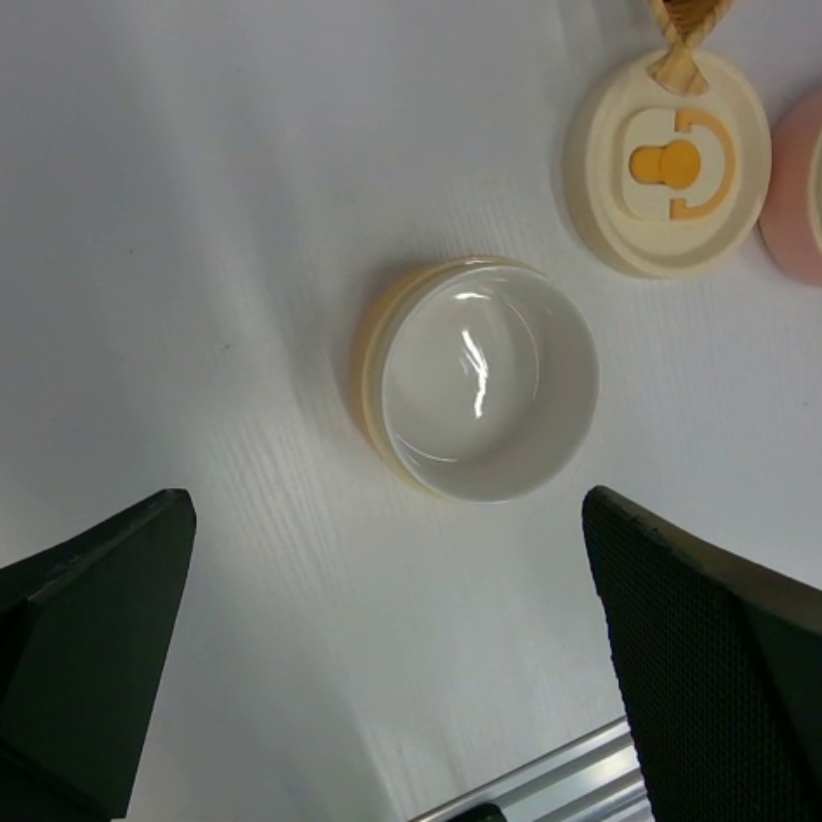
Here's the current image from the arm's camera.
Q1. Looking at the yellow knob, how wide is it? Give it in centimeters. Round it. Reply in plain English.
A1. Approximately 2 cm.

